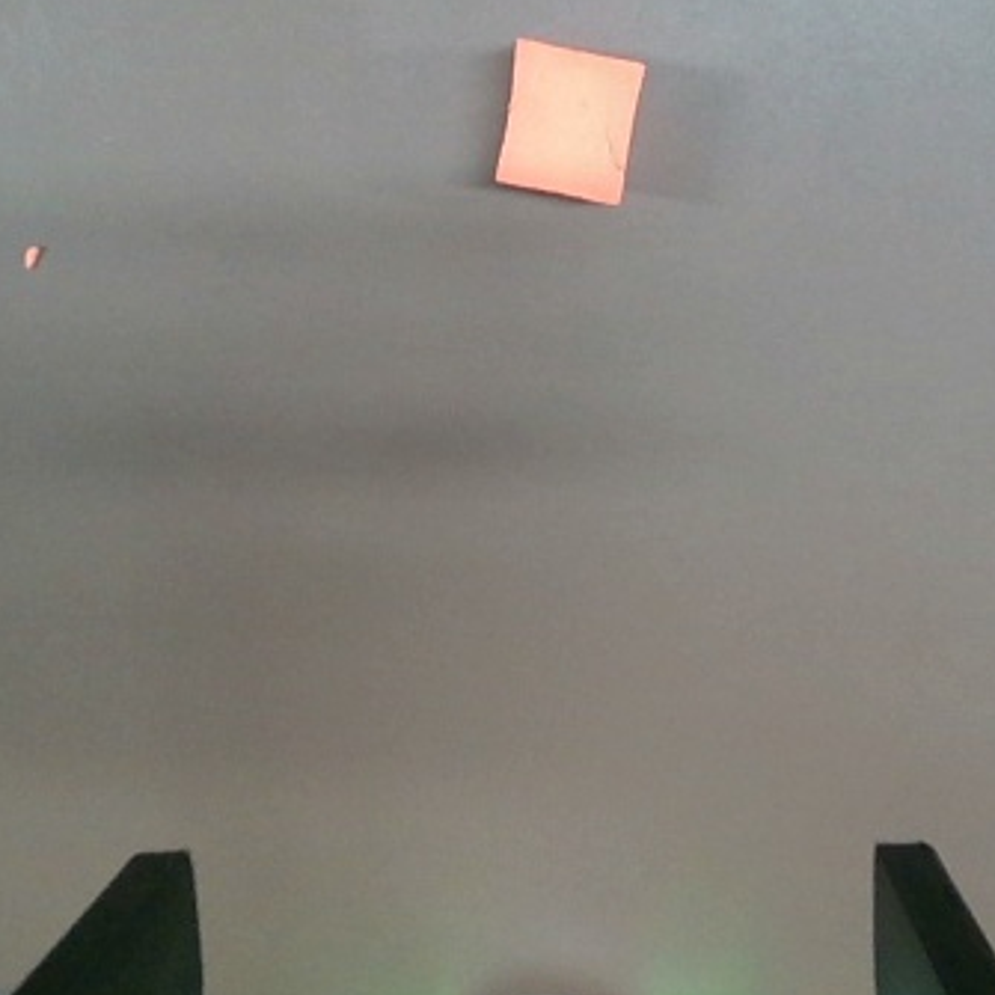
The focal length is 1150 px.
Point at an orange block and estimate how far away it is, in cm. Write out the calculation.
Pixel: (577, 99)
Edge pixels: (556, 195), (581, 52)
Apparent size = sqrt((581 - 556)^2 + (195 - 52)^2) = 145 px
Real size: about 6.8 cm
Distance = focal length * real size / apparent size = 1150 * 6.8 / 145 = 53.9 cm
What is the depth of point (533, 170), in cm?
55.8
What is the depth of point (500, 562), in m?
0.644
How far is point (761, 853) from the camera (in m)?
0.699
